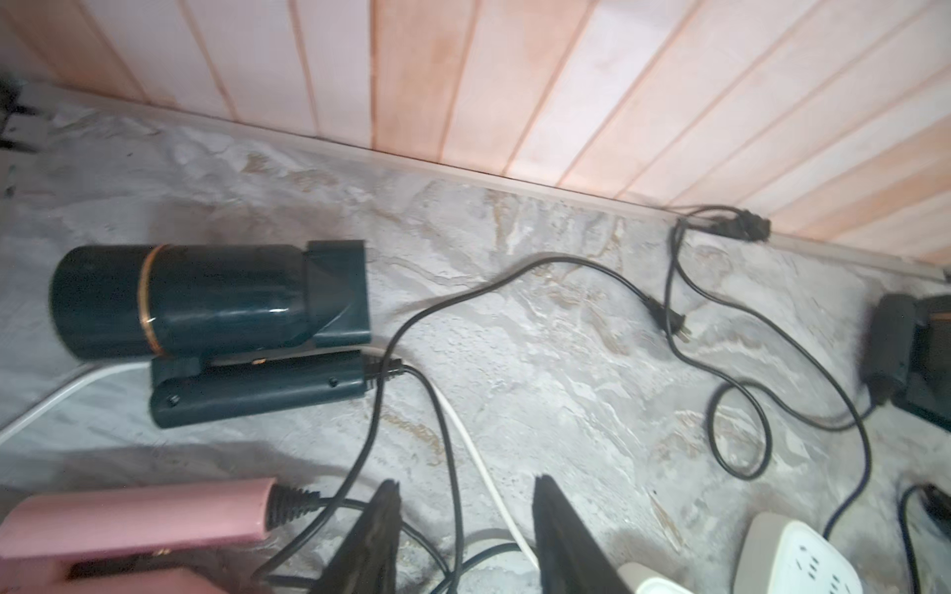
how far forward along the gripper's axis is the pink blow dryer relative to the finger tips 6 centimeters
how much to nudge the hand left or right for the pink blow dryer left 15 centimeters
